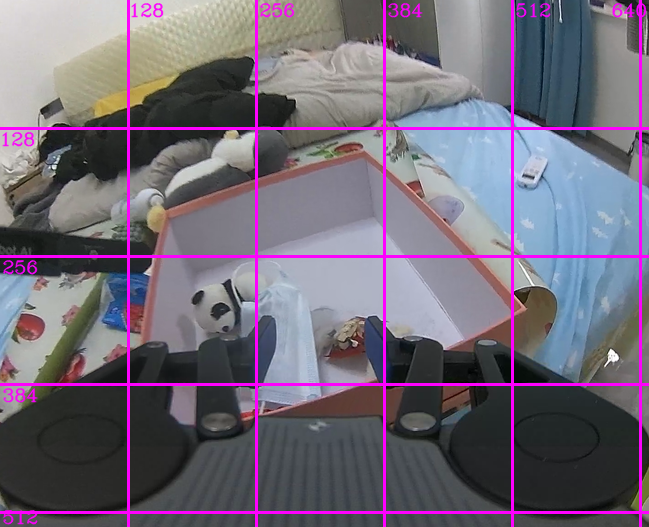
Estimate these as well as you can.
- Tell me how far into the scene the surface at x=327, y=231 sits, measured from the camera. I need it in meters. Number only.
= 0.53
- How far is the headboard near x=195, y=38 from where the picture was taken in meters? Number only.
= 1.54
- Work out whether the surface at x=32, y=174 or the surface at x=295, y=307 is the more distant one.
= surface at x=32, y=174
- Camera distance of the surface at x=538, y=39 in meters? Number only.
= 1.57
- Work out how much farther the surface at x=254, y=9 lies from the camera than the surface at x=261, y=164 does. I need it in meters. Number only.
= 0.93
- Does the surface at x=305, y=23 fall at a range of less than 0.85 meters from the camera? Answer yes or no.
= No.
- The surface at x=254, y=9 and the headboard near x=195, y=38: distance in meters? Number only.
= 0.38
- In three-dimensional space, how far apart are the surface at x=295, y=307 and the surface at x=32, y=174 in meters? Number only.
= 1.94
